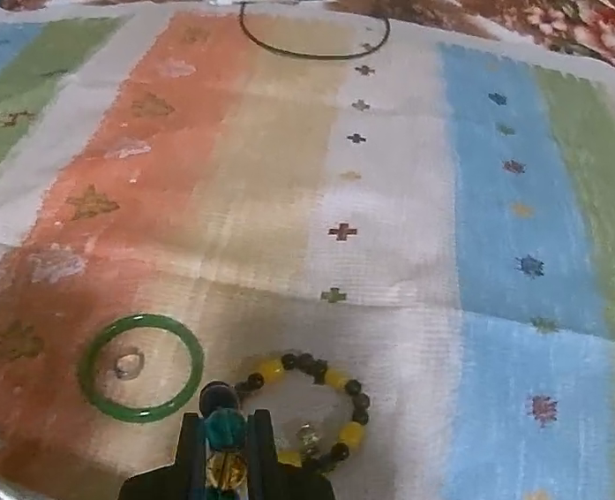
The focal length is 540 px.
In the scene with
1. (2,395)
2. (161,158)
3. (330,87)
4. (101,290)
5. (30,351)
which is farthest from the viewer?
(330,87)

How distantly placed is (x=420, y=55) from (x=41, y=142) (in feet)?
1.337

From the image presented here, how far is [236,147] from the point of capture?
0.448 m

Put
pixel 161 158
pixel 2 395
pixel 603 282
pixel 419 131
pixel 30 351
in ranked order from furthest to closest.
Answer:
pixel 419 131 → pixel 161 158 → pixel 603 282 → pixel 30 351 → pixel 2 395

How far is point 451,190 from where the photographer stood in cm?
42.8

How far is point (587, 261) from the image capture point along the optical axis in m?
0.387

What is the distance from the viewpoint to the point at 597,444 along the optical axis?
0.287 metres

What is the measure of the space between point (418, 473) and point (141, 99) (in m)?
0.409

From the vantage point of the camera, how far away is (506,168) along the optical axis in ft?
1.491

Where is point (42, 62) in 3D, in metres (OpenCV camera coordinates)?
(-0.300, -0.227, 0.555)

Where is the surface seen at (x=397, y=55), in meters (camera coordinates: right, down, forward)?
(0.103, -0.216, 0.573)

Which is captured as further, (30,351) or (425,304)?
(425,304)

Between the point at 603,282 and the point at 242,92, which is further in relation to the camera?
the point at 242,92

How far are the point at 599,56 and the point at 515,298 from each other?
19.42 inches

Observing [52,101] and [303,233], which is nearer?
[303,233]

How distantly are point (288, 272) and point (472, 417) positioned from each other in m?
0.152

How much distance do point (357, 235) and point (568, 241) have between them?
0.174m

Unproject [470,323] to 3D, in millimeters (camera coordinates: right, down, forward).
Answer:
(106, 45, 338)

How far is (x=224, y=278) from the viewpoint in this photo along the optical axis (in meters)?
0.355

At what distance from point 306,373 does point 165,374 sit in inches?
3.29

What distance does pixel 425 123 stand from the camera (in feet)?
1.603

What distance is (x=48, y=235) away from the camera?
0.370 metres

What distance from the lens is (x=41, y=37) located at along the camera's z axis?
60.0cm
